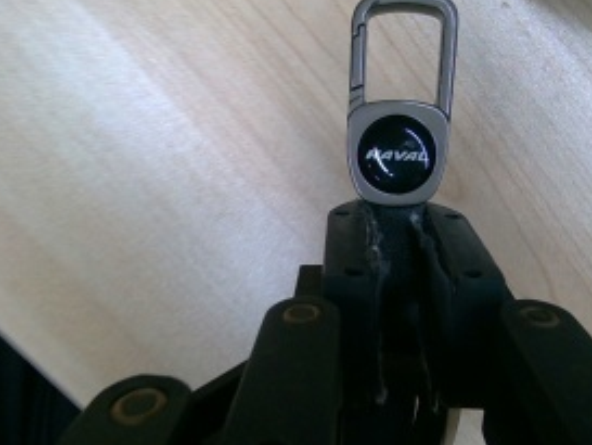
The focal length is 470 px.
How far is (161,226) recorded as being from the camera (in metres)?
0.145

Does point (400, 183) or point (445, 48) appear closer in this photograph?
point (400, 183)

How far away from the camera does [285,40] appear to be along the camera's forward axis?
0.130 meters

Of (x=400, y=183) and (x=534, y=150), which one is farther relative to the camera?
(x=534, y=150)

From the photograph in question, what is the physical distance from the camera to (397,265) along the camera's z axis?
3.41 inches

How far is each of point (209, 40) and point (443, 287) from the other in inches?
3.80

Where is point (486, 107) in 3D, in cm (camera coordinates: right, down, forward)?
(5.3, -3.2, 12.5)

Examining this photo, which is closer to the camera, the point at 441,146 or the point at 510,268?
the point at 441,146

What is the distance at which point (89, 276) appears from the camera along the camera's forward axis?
151 mm

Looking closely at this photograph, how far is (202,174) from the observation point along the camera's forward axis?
14.0 centimetres

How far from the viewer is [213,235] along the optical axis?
0.143m

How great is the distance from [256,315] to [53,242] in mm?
65

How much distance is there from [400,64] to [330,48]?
1.9 cm

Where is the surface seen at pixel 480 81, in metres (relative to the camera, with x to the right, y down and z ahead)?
(0.051, -0.039, 0.124)

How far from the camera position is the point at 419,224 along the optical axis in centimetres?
8.9

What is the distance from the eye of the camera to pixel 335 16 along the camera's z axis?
0.416 ft

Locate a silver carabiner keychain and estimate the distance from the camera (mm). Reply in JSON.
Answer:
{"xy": [400, 107], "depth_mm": 75}

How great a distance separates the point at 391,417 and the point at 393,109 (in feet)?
0.173
